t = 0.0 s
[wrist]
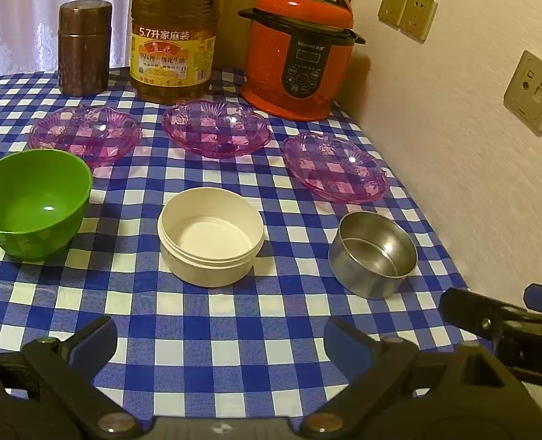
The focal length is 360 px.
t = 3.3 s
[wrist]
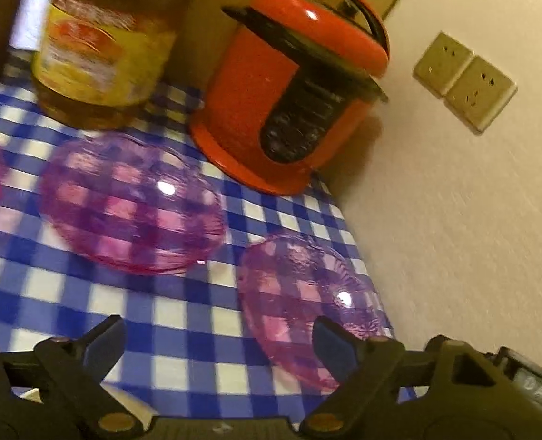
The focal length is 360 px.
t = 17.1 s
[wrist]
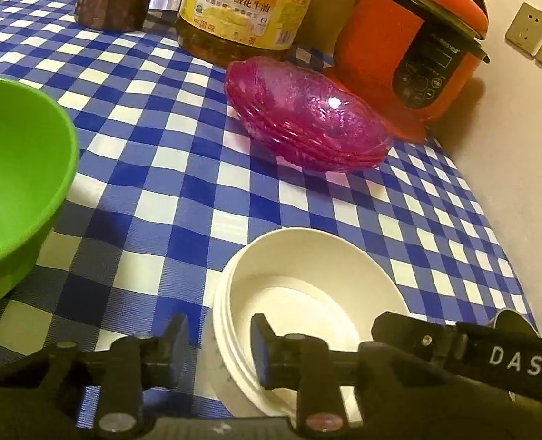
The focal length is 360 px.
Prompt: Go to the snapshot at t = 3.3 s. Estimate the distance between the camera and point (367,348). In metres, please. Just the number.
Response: 0.104

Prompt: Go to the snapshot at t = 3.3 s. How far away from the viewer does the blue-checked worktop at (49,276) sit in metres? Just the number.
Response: 0.236

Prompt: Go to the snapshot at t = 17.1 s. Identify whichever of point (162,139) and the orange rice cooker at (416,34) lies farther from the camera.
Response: orange rice cooker at (416,34)

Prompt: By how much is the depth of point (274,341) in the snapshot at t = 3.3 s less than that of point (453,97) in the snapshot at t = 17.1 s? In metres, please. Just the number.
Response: 0.147

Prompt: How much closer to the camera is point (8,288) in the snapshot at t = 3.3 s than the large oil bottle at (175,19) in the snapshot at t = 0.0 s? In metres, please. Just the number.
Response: 0.331

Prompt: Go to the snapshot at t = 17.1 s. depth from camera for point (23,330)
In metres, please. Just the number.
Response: 0.145

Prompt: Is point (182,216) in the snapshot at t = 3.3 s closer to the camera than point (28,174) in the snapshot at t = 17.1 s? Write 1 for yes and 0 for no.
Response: 0

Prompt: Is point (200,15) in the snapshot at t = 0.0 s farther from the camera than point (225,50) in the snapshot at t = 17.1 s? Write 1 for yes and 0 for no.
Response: 1

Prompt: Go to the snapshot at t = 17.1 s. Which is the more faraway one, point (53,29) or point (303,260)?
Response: point (53,29)

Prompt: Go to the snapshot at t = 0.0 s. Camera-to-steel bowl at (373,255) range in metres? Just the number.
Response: 0.465

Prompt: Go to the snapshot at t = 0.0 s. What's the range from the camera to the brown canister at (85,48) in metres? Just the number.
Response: 0.568

